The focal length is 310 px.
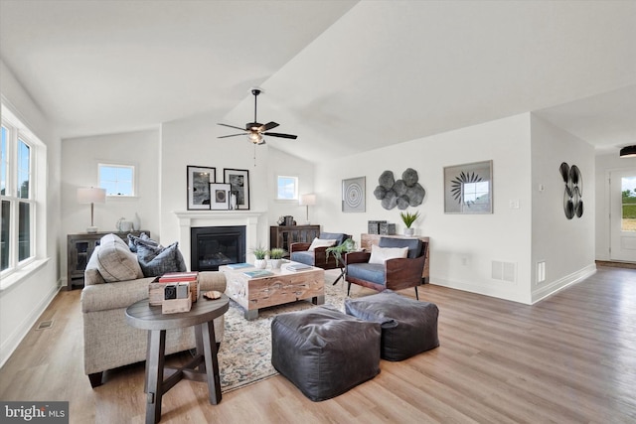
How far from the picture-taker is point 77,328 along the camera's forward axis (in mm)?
3105

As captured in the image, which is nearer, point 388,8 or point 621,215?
point 388,8

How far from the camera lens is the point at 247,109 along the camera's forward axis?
5.32 m

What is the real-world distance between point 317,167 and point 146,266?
570 cm

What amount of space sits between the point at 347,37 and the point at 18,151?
354cm

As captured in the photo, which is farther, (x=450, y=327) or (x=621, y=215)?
(x=621, y=215)

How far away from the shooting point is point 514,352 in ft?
8.41

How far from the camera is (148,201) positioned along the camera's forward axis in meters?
5.57

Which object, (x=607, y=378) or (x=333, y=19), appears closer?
(x=607, y=378)

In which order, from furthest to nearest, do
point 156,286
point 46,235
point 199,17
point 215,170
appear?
1. point 215,170
2. point 46,235
3. point 199,17
4. point 156,286

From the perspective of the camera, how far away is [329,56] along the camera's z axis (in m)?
3.45

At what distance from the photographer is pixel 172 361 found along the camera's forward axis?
2.44m

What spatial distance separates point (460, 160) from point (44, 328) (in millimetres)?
5518

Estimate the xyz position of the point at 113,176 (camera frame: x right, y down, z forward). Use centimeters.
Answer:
(-355, -62, 534)

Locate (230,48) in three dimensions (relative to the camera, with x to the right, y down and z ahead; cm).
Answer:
(-83, -154, 288)

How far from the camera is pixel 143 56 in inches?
105

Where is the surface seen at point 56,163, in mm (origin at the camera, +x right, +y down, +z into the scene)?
(-3826, -711, 4488)

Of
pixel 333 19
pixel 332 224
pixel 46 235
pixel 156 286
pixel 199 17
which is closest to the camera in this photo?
pixel 156 286

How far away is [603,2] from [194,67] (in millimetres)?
3530

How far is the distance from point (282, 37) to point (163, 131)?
11.3 feet

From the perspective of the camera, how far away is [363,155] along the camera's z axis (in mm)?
6387

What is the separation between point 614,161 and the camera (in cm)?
679

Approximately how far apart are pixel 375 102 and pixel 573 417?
12.5 feet
